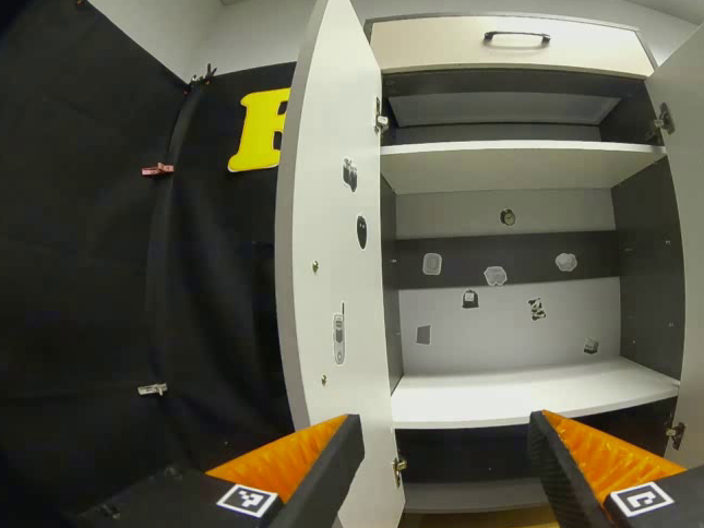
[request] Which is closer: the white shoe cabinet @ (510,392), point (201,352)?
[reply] The white shoe cabinet @ (510,392)
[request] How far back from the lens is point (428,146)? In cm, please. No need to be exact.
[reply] 49 cm
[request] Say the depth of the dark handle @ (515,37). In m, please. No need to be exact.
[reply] 0.42 m
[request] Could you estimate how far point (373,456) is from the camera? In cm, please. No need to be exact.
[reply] 36 cm
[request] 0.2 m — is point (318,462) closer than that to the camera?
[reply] Yes
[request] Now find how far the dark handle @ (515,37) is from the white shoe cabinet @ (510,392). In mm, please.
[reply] 701 mm
